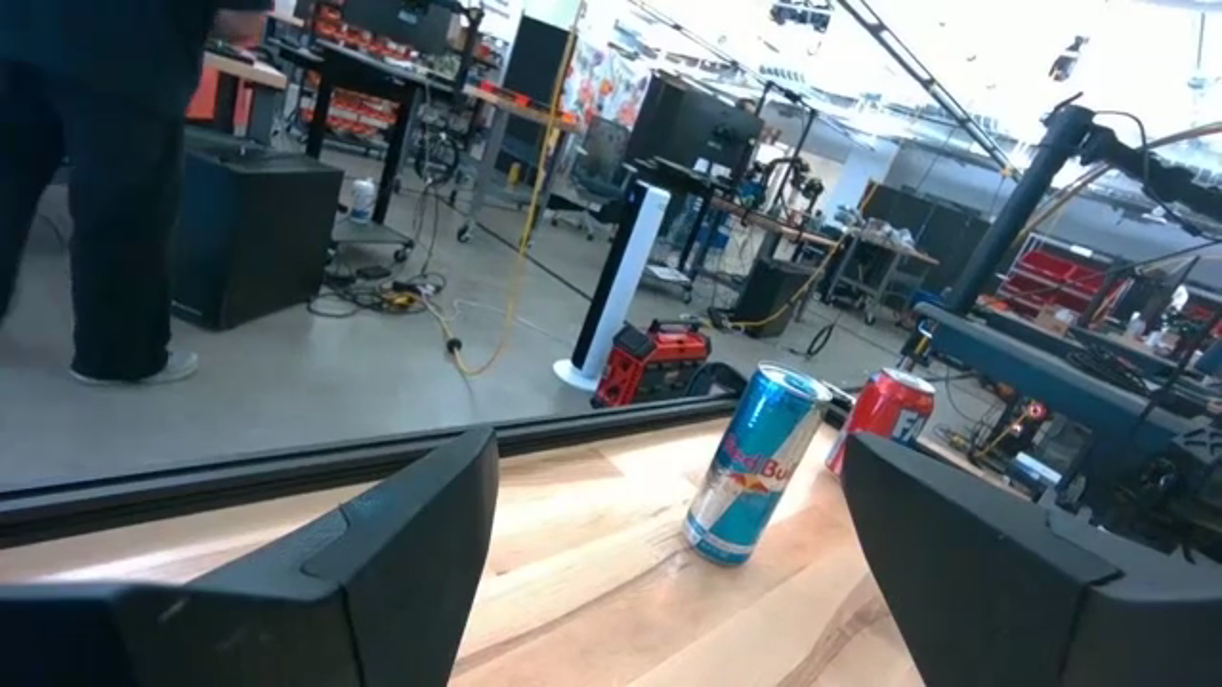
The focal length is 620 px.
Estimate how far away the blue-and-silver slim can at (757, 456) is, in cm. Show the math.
Actual span ≈ 13.8 cm
Opposite edges: (707, 557), (798, 375)
Apparent span = √((798 − 707)² + (557 − 375)²) = 203 px
Depth = focal length × actual span ÷ apparent span = 620 × 13.8 ÷ 203 = 42.1 cm
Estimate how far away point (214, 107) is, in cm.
250.3
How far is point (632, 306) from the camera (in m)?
4.007
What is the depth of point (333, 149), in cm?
396.6
